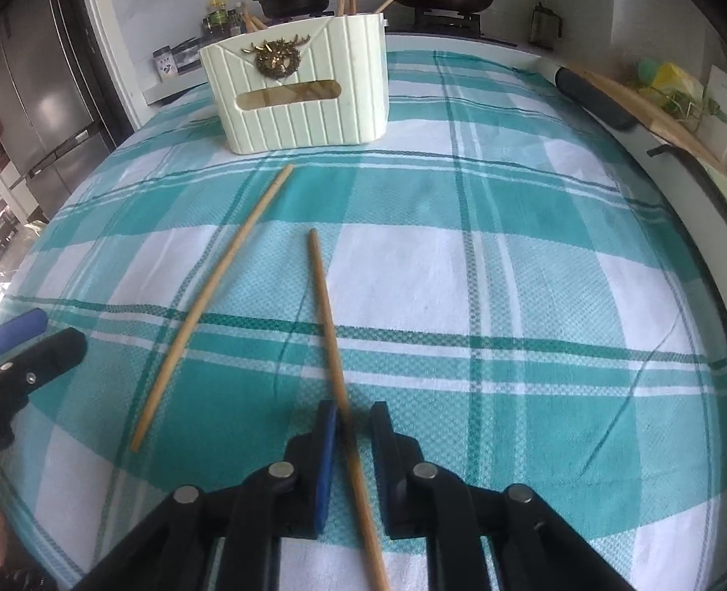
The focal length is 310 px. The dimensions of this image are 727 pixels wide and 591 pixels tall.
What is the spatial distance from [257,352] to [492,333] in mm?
117

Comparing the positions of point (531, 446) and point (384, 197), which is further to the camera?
point (384, 197)

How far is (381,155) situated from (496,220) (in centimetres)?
11.4

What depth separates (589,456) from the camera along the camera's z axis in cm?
10.1

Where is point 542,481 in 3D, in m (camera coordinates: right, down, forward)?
(0.078, 0.077, 0.099)

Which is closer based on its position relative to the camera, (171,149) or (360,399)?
(360,399)

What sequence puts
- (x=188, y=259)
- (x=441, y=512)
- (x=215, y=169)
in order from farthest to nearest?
(x=215, y=169), (x=188, y=259), (x=441, y=512)

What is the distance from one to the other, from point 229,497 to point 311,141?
283 mm

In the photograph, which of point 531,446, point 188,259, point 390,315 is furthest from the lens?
point 188,259

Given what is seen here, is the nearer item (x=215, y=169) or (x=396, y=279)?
(x=396, y=279)

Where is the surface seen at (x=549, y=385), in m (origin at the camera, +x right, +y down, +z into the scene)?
(0.089, 0.040, 0.125)

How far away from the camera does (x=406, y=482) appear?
0.071 meters

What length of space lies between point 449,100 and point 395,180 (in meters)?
0.217

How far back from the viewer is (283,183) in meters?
0.232

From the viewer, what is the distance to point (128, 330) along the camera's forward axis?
0.160 metres

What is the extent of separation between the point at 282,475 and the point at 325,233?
0.152 metres

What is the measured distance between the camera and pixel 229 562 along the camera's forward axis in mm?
39

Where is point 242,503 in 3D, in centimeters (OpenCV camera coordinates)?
(-2.8, 4.8, 5.7)

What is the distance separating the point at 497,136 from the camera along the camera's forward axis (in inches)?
10.58

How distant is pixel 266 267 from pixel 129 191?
270 mm

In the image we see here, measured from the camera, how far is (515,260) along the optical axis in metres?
0.171

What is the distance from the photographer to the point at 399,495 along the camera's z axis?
0.219 feet

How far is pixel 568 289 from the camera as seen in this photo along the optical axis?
6.15 inches
